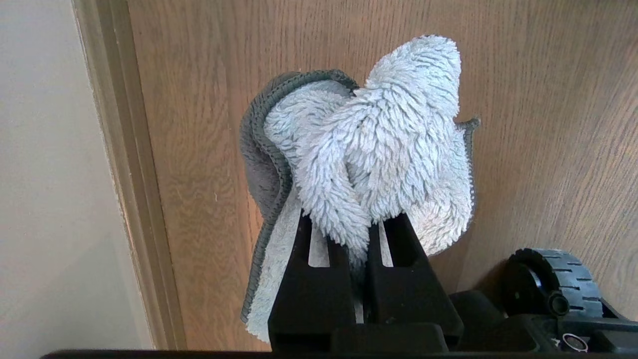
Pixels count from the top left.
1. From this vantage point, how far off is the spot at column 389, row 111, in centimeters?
9.9
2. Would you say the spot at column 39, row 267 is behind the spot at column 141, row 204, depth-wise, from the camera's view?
no
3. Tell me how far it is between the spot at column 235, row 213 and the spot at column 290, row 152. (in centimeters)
40.3
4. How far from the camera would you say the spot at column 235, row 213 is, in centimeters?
50.2
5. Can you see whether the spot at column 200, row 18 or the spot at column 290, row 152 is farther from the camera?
spot at column 200, row 18
